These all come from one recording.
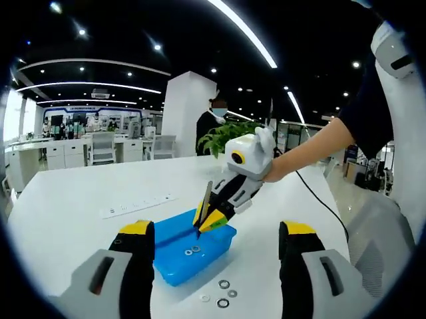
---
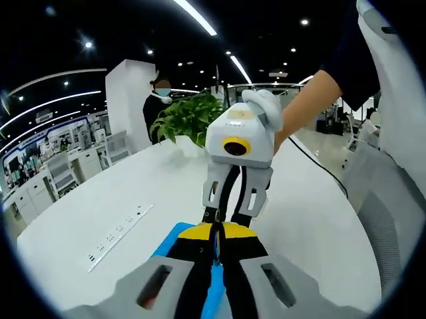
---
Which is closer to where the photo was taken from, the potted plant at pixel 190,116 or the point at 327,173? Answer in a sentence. Of the potted plant at pixel 190,116 and the point at 327,173, the camera is closer to the point at 327,173.
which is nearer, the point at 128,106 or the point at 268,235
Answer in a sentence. The point at 128,106 and the point at 268,235 differ in depth, and the closer of them is the point at 268,235.
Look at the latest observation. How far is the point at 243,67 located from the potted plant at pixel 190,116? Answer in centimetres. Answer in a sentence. The Euclidean distance from the point at 243,67 to the potted plant at pixel 190,116 measures 499.5 centimetres.
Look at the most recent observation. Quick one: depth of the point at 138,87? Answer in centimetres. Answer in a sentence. From the lens, the point at 138,87 is about 253.1 centimetres away.
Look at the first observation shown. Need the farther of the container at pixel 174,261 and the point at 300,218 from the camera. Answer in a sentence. Checking the container at pixel 174,261 against the point at 300,218, the farther from the camera turns out to be the point at 300,218.
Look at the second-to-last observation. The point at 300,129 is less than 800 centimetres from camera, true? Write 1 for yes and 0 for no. 1
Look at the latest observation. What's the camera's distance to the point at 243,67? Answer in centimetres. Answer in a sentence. The point at 243,67 sits 424.0 centimetres from the camera.
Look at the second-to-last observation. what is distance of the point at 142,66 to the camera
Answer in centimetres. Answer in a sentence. Along the camera's viewing axis, the point at 142,66 is 266.3 centimetres out.
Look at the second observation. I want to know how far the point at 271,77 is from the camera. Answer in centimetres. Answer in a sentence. The picture puts the point at 271,77 at a depth of 484.7 centimetres.
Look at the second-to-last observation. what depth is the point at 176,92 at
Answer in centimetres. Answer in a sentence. The depth of the point at 176,92 is 320.3 centimetres.
